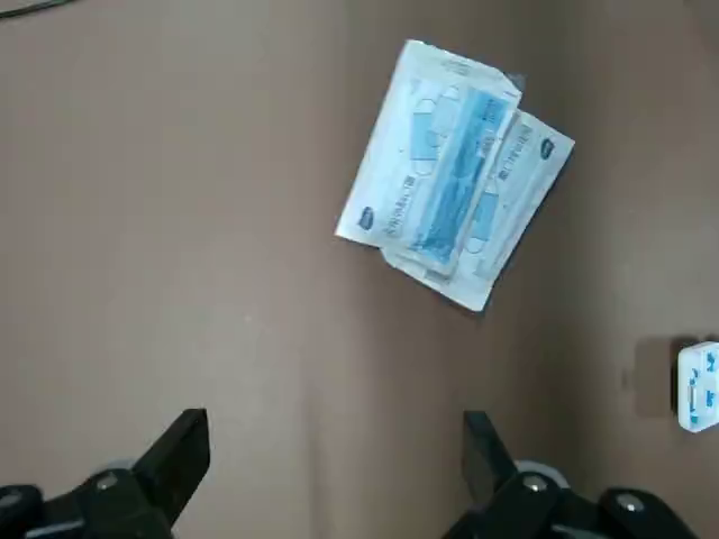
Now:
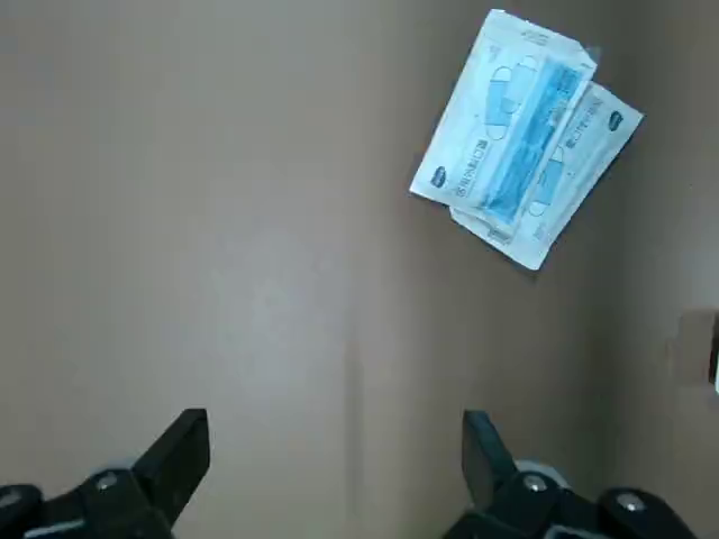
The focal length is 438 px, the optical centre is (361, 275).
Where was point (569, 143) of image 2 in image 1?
[501, 174]
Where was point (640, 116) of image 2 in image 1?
[572, 142]
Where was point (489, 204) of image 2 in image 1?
[422, 244]
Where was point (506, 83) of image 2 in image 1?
[429, 115]
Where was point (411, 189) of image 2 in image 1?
[338, 232]
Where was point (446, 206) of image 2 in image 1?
[377, 248]
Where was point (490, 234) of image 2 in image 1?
[426, 275]
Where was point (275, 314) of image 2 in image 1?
[199, 380]
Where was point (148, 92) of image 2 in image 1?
[38, 144]
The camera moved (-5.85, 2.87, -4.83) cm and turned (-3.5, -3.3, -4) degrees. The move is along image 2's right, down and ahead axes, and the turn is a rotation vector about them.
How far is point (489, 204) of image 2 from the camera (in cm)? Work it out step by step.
Match in image 1: (422, 244)
Lens distortion: small
Corrected for the turn = (422, 244) rotated by (3.5, 3.3, 4) degrees = (451, 222)
Parallax in x = 451 - 489 = -38 px
Pixels from centre = 451 - 361 = 90 px
Depth = (focal length * move right - pixels from centre * move ahead) / parallax = (438 * (-5.85) - 90 * (-4.83)) / (-38) = (-2562.3 - (-434.7)) / (-38) = -2127.6 / (-38) = 56.0 cm
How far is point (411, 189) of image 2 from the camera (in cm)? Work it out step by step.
Match in image 1: (338, 232)
Lens distortion: small
Corrected for the turn = (338, 232) rotated by (3.5, 3.3, 4) degrees = (367, 204)
Parallax in x = 367 - 411 = -44 px
Pixels from centre = 367 - 361 = 6 px
Depth = (focal length * move right - pixels from centre * move ahead) / parallax = (438 * (-5.85) - 6 * (-4.83)) / (-44) = (-2562.3 - (-28.98)) / (-44) = -2533.32 / (-44) = 57.6 cm
